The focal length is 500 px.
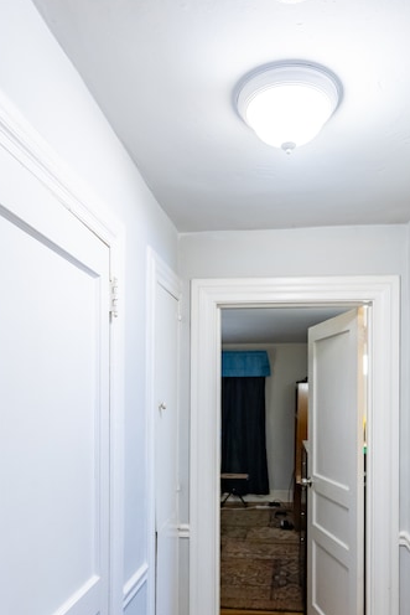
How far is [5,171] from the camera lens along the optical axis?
0.96m

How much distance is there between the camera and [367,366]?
2.27 meters

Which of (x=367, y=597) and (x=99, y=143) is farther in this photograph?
(x=367, y=597)

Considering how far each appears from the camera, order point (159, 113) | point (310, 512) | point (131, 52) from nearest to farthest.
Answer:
point (131, 52) < point (159, 113) < point (310, 512)

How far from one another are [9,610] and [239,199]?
1.62 m

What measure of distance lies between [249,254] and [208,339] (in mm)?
434

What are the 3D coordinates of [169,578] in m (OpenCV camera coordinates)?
(-0.16, 1.17, 1.98)

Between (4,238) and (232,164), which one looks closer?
(4,238)

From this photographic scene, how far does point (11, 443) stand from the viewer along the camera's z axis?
0.91 m

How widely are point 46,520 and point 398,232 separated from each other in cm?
193

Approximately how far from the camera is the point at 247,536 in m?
3.60

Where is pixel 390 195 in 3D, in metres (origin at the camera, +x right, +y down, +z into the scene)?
(0.73, -0.42, 1.99)

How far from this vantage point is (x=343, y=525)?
7.97ft

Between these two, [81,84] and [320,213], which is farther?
[320,213]

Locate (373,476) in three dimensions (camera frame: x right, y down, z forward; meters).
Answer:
(0.78, 0.78, 2.13)

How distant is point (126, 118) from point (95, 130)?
13 cm

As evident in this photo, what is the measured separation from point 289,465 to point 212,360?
3.13 metres

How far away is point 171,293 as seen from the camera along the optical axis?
7.26 ft

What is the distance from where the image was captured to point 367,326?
90.0 inches

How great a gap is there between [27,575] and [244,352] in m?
4.38

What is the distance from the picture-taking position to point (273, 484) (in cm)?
494

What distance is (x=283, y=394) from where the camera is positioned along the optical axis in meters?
5.14

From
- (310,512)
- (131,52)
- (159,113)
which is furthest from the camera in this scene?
(310,512)
